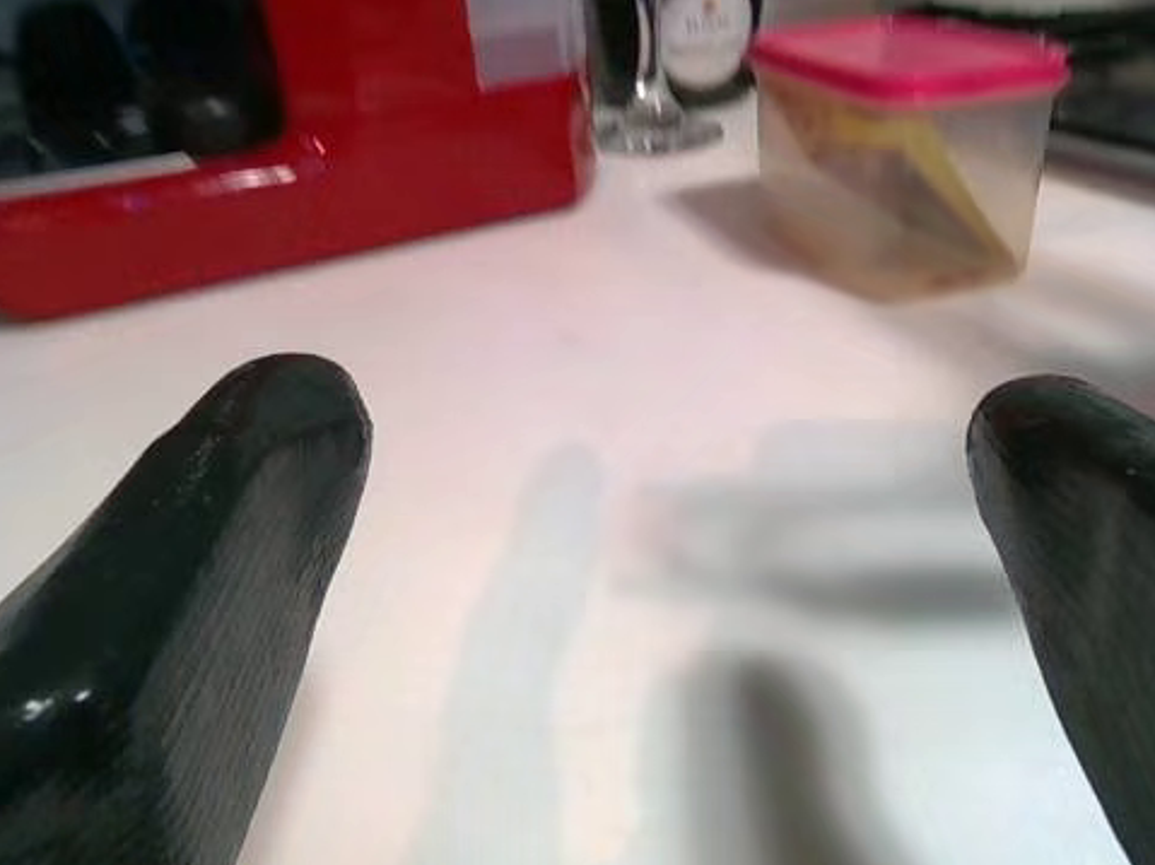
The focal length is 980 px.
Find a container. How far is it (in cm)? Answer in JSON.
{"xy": [910, 145], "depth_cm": 25.8}
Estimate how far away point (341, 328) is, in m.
0.294
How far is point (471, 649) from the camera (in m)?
0.168
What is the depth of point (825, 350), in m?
0.257
